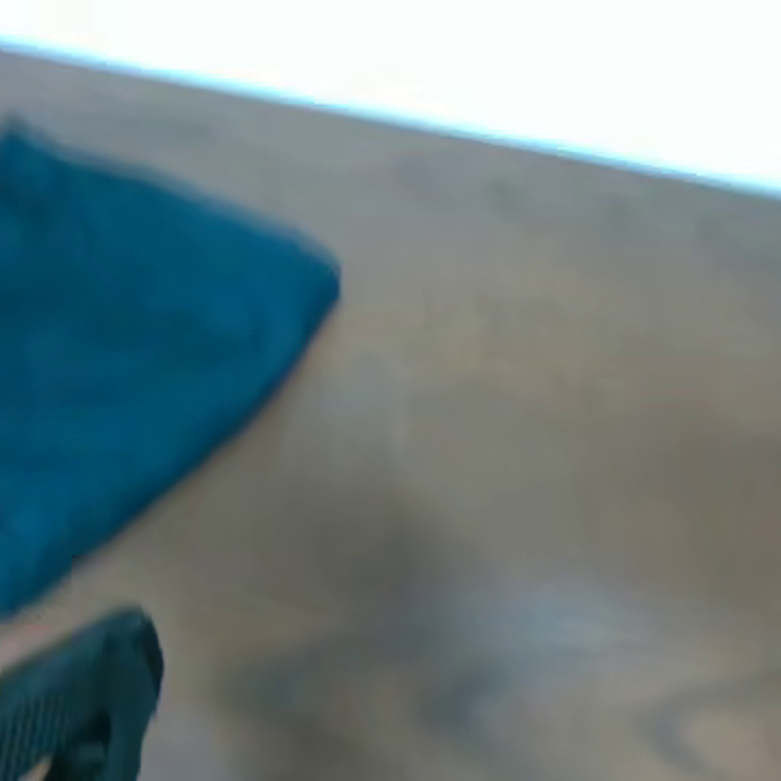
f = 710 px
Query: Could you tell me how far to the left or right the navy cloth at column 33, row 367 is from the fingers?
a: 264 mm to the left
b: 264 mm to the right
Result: a
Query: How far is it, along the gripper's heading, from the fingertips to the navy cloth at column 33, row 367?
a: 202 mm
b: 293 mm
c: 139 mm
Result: b
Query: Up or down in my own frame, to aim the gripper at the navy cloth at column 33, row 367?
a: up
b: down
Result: b
